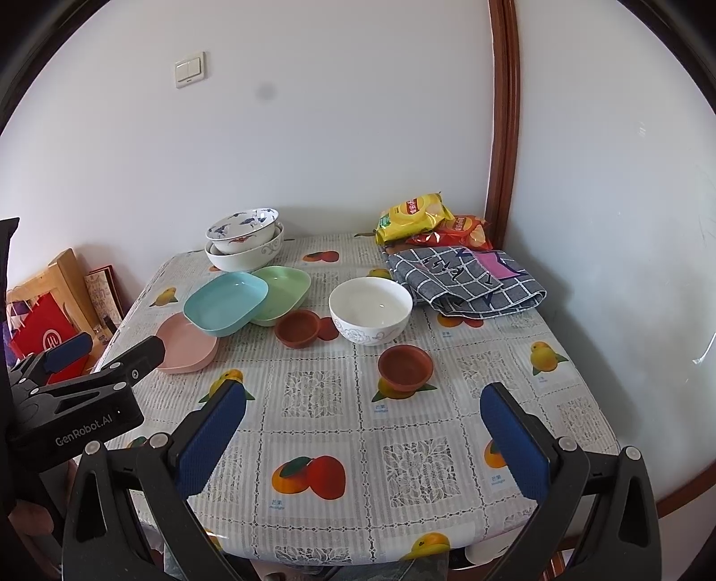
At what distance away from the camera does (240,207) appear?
65.8cm

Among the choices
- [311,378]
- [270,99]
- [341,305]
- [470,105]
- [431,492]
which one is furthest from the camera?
[470,105]

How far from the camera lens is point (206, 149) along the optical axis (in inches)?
21.58

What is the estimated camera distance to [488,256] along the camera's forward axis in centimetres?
52.8

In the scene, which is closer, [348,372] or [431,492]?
[431,492]

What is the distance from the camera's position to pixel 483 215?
0.755m

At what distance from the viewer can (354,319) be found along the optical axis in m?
0.427

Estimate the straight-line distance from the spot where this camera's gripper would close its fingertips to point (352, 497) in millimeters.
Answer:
203

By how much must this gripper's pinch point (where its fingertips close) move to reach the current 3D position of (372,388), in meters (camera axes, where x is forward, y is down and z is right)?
(0.226, 0.075, 0.011)

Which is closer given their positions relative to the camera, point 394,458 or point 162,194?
point 394,458

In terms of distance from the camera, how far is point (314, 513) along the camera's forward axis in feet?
0.739

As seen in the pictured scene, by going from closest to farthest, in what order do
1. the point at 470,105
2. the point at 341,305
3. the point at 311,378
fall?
the point at 311,378
the point at 341,305
the point at 470,105

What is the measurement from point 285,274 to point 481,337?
382 mm

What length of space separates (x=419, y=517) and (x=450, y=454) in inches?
3.31

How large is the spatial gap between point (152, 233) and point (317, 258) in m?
0.552

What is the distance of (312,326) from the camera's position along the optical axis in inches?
16.48

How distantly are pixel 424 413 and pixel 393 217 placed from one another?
0.452 meters

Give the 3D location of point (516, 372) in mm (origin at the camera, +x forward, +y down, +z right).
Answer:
(360, 101, 228)

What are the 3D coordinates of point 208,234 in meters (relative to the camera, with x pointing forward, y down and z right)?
(0.548, -0.160, -0.356)

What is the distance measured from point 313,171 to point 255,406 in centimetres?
56.3

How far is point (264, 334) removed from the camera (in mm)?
436

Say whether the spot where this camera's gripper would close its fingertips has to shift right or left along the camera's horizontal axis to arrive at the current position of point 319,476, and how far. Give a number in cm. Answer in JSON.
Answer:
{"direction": "left", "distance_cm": 5.0}

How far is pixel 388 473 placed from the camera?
26.2 centimetres

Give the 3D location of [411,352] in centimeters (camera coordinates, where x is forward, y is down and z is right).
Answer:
(36.9, 6.6, 6.6)

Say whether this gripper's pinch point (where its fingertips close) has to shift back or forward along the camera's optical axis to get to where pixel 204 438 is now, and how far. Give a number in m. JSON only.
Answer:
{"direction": "back", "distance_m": 0.057}

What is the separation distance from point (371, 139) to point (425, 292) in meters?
0.440

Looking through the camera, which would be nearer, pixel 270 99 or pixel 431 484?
pixel 431 484
